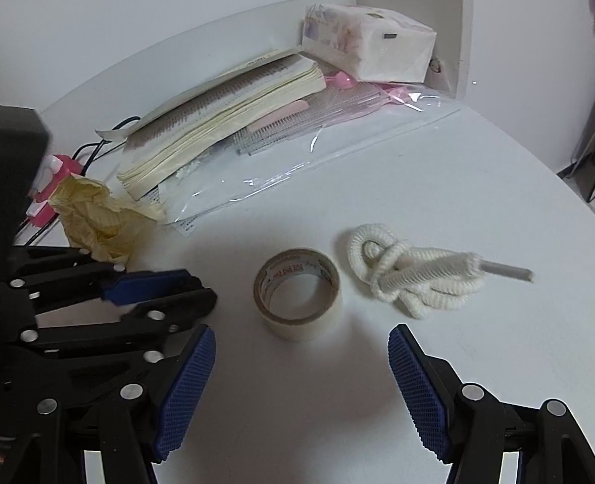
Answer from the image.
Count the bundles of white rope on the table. There is one bundle of white rope.
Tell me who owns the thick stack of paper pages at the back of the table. I can't tell who owns the pages from the photo.
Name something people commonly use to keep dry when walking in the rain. People commonly use an umbrella to keep dry in the rain.
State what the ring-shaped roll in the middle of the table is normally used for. It is tape, normally used for sticking or sealing things together.
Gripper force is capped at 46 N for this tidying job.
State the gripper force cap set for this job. 46 N
Which one is more distant from the lens: the point at (258, 236) or the tape roll located at (298, 293)? Answer in JSON. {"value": "point at (258, 236)"}
how about the point at (293, 131), is it farther than 50 cm from the camera
Answer in JSON. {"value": false}
